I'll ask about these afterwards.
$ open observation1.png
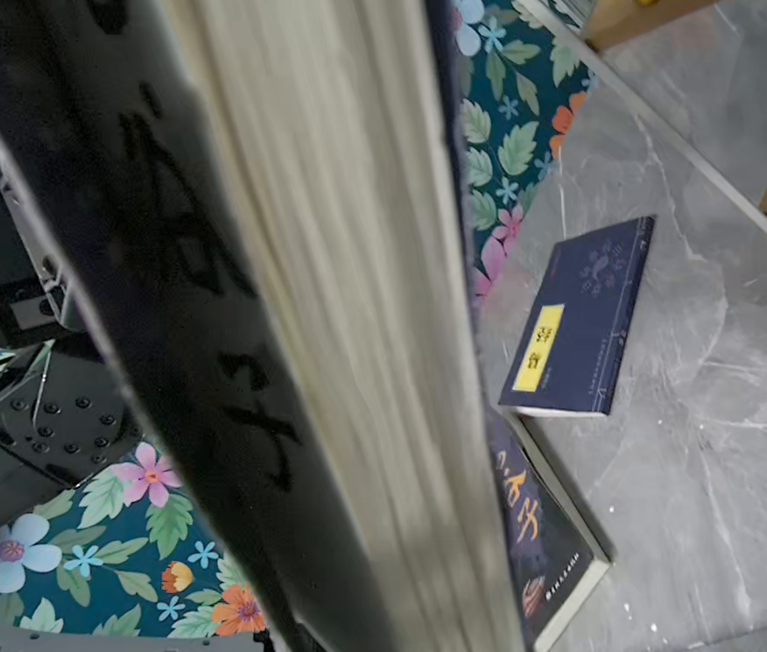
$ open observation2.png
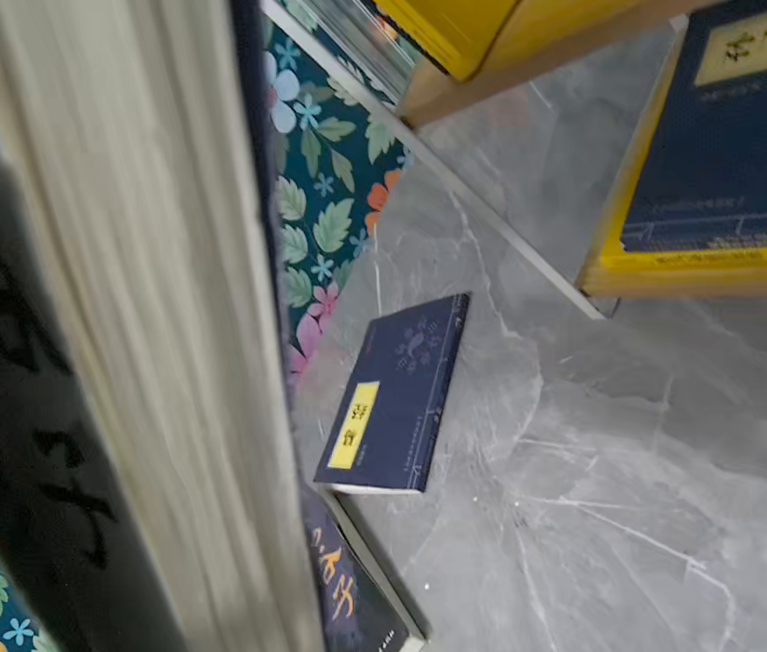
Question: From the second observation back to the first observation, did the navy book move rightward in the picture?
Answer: yes

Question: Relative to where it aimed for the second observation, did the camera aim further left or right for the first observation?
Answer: left

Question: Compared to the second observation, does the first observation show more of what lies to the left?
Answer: yes

